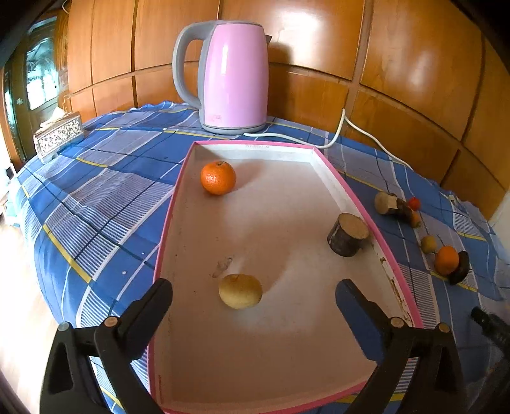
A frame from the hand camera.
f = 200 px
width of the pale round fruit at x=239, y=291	0.028 meters
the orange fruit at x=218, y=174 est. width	0.038 meters
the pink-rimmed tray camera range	0.110 meters
